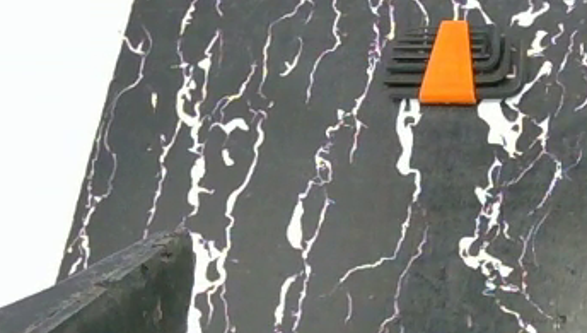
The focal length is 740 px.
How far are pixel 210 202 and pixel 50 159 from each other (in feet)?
0.381

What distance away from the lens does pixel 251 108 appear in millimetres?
459

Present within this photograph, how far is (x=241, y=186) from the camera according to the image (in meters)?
0.445

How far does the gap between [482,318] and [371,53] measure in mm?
169

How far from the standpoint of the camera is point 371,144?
0.422 meters

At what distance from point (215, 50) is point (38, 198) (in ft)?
0.469

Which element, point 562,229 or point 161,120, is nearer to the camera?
point 562,229

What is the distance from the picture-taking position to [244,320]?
418 millimetres

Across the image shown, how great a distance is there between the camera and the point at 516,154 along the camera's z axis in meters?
0.387

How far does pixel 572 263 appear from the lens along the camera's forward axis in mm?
358

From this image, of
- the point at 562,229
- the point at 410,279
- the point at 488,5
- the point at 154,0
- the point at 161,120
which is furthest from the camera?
the point at 154,0

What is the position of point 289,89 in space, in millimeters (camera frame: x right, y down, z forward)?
(-1, -46, 454)

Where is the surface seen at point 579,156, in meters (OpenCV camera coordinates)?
(0.152, -0.005, 0.373)

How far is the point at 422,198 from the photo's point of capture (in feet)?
1.312

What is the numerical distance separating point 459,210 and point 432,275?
3.8 cm

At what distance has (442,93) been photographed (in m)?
0.406

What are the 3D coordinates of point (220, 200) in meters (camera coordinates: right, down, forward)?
(-0.040, 0.020, 0.448)

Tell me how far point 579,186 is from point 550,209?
1.9 cm

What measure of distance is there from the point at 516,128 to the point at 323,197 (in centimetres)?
11.5

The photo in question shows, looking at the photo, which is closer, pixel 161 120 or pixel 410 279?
pixel 410 279

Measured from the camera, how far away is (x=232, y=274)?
42.9 cm

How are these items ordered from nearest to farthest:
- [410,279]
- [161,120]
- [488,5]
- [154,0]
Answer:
[410,279] < [488,5] < [161,120] < [154,0]
